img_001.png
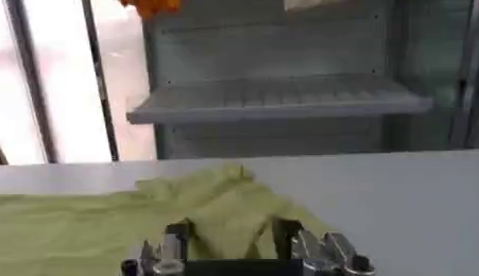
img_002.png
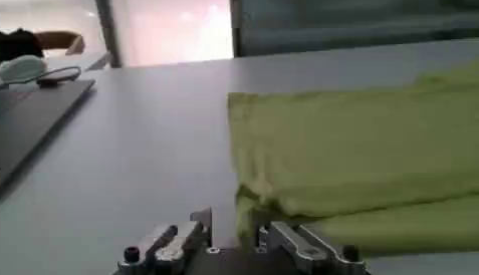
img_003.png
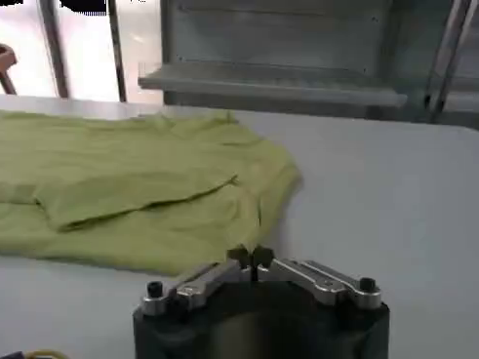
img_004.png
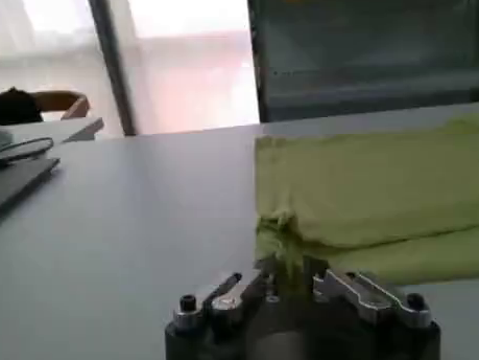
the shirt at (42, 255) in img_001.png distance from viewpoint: 0.3 meters
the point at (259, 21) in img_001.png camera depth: 1.3 meters
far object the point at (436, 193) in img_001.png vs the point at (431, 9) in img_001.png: the point at (431, 9) in img_001.png
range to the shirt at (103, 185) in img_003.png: 0.3 meters
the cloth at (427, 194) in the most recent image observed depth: 0.3 meters
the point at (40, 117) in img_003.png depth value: 0.5 meters
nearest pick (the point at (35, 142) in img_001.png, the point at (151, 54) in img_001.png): the point at (151, 54) in img_001.png
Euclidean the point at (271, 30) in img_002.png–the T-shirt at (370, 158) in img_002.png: 1.0 meters
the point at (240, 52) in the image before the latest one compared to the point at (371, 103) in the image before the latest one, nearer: the point at (371, 103) in the image before the latest one
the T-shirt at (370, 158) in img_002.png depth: 0.3 meters
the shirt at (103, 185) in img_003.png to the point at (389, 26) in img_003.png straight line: 1.4 meters
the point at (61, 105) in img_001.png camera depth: 1.7 meters
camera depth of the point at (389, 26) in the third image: 1.3 meters
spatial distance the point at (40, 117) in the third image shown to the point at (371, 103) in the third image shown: 1.0 meters
